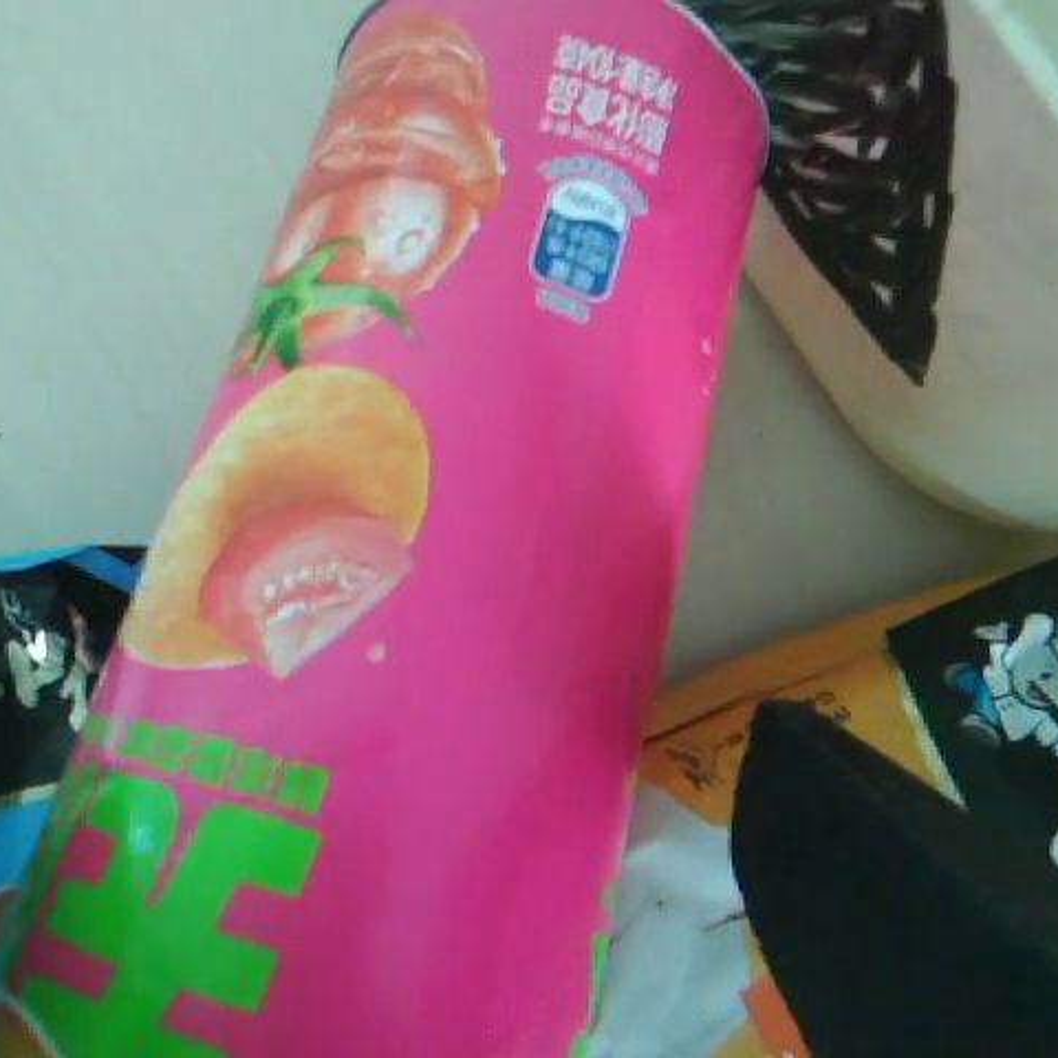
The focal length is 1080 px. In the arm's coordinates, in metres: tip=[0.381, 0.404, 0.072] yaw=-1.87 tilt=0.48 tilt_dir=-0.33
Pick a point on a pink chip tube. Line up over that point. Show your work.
Pink chip tube: pixel (419, 620)
Where the gripper would land: (366, 770)
Offset right in the image ≈ 0.004 m
Offset up in the image ≈ 0.017 m
Image right, in the arm's axes = (cos(yaw), sin(yaw)) = (cos(-1.87), sin(-1.87)) = (-0.295, -0.956)
Image up, in the arm's axes = (-sin(yaw), cos(yaw)) = (0.956, -0.295)
Move = offset right × image right + offset up × image up = 0.004 × (-0.295, -0.956) + 0.017 × (0.956, -0.295) = (0.015, -0.009) m
New position = tip + move = (0.381, 0.404) + (0.015, -0.009) = (0.396, 0.395) m
Distance to move = √(0.015² + (-0.009)²) = 0.017 m
Already lined up (within 0.02 m)? 0.017 < 0.02, so yes
